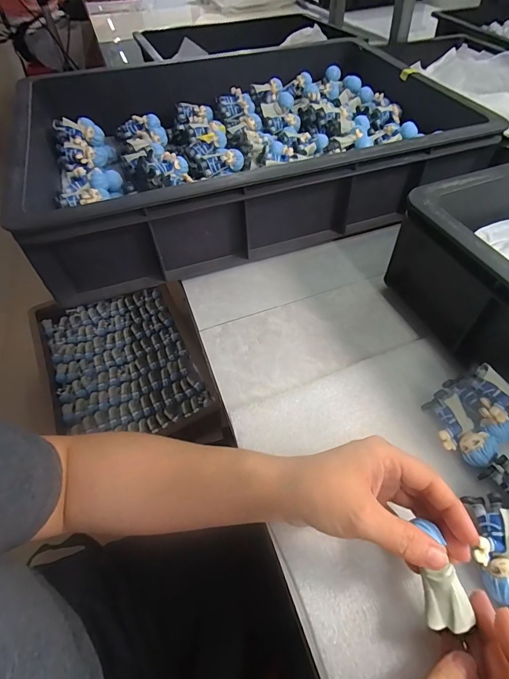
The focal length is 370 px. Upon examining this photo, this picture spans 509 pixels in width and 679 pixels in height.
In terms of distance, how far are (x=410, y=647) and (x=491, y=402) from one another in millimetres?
181

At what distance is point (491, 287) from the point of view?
0.942 feet

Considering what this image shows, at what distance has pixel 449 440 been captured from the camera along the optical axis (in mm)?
309

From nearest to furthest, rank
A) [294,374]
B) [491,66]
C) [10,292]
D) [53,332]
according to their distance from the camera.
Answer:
[294,374]
[491,66]
[53,332]
[10,292]

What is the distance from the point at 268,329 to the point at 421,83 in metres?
0.48

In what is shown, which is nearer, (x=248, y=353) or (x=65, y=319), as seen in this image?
(x=248, y=353)

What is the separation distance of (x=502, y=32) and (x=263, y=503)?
51.63 inches

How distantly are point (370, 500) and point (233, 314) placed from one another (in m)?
0.25

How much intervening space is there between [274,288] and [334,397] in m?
0.16

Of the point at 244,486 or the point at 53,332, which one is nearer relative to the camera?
the point at 244,486

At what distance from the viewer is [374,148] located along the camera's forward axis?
15.67 inches

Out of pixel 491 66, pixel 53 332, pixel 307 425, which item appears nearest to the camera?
pixel 307 425

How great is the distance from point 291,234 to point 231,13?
1.49 m

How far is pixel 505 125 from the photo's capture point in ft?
1.42

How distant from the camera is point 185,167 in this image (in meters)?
0.48

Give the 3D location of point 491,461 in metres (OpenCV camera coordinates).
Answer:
(0.187, 0.095, 0.295)

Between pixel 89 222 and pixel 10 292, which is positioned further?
pixel 10 292

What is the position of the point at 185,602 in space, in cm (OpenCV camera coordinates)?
(-6.7, 25.8, 40.1)

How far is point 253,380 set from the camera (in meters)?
0.37

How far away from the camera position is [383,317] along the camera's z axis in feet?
1.34

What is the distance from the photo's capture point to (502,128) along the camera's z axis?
0.43 metres

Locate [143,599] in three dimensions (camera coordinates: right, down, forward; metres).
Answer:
(-0.108, 0.253, 0.399)

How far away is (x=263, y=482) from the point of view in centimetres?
25.6
